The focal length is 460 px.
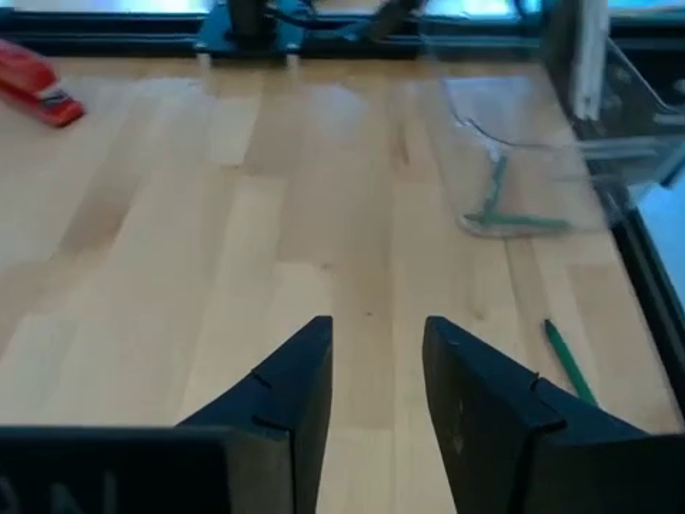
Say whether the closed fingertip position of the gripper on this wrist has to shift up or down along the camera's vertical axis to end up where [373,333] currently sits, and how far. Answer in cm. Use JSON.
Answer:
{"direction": "down", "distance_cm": 3.6}

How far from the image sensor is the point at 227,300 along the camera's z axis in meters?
0.356

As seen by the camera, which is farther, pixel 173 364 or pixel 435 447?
pixel 173 364

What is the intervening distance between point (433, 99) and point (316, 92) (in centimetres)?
13.1

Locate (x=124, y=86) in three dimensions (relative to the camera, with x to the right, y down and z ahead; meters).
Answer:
(-0.254, -0.199, 0.534)

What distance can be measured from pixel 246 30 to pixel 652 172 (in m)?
0.448

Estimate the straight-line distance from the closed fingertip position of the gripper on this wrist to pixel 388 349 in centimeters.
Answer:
22.8

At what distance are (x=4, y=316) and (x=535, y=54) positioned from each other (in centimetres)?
60.0

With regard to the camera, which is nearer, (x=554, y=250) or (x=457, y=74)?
(x=554, y=250)

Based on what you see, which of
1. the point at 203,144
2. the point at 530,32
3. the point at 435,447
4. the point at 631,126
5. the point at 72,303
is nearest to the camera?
the point at 435,447

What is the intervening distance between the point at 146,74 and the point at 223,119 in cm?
13.8

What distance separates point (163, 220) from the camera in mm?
407

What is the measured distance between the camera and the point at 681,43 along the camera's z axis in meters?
0.544

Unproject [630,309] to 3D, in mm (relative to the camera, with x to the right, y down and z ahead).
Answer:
(219, 40, 352)

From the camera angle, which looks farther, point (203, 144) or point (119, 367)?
point (203, 144)

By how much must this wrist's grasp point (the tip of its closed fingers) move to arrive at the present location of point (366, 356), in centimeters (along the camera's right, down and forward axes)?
(0.8, 5.0, 21.9)

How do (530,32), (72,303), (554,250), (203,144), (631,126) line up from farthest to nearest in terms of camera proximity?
(530,32) → (203,144) → (631,126) → (554,250) → (72,303)

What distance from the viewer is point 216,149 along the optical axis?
466 mm

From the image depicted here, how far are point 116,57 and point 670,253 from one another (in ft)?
2.082

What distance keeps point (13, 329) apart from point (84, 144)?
0.214 metres

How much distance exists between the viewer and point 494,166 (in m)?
0.444

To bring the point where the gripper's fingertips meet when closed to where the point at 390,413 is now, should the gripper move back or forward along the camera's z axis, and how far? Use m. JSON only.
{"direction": "forward", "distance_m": 0.194}

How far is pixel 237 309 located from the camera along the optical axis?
0.352 metres

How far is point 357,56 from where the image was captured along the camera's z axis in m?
0.561

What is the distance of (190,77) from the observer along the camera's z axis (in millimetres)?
544

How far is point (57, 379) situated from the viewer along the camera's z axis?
31.8cm

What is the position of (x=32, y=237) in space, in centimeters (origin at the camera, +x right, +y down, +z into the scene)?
(-27.0, -1.7, 39.6)
